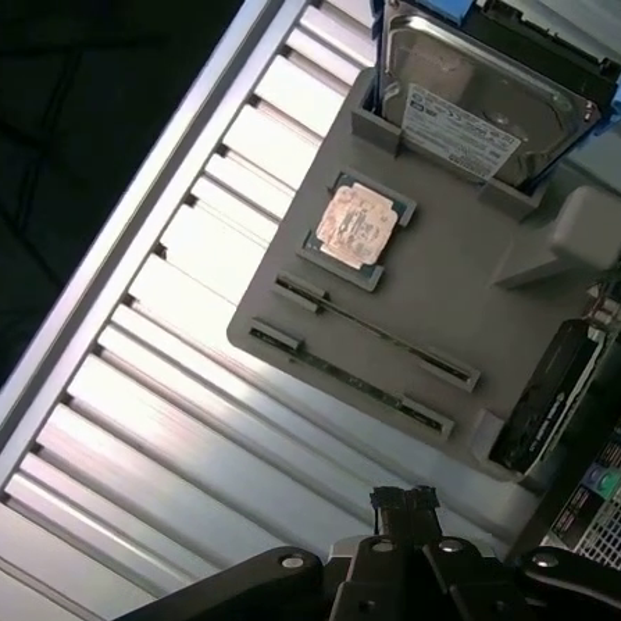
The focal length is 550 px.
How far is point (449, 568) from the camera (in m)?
0.102
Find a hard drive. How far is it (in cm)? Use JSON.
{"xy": [486, 93], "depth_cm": 24.1}
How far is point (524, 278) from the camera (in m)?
0.312
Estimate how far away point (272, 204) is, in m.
0.368
